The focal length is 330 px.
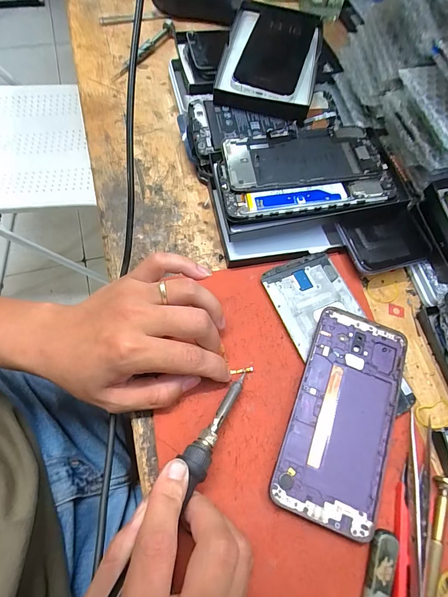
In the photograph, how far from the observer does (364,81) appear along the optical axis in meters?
0.334

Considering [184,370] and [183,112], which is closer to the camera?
[184,370]

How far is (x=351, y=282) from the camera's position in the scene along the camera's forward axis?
31.1 centimetres

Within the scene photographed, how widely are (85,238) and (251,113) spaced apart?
36.70 inches

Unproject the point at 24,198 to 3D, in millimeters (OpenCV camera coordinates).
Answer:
(-407, -205, 669)

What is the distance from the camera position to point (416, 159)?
288mm

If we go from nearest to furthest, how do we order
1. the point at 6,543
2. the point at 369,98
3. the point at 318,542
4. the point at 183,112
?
the point at 318,542
the point at 6,543
the point at 369,98
the point at 183,112

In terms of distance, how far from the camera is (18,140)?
2.378 ft

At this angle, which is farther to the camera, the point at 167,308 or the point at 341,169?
the point at 341,169

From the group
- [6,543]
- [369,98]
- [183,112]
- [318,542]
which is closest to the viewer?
[318,542]

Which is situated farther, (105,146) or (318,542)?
(105,146)

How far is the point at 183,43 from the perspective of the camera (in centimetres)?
39.4

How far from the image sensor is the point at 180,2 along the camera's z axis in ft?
1.350

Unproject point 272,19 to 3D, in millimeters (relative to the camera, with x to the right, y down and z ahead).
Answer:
(53, -308, 362)

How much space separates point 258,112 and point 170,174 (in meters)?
0.110

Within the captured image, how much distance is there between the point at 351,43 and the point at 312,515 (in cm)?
44.5

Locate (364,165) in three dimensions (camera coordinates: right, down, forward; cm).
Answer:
(12.8, -12.2, 30.0)

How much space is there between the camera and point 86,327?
23.5 centimetres

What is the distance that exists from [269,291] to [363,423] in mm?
129

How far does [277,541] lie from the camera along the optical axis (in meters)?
0.224

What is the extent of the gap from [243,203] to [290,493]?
0.233 meters

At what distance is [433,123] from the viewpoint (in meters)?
0.256

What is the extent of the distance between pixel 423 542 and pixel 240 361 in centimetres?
17.1
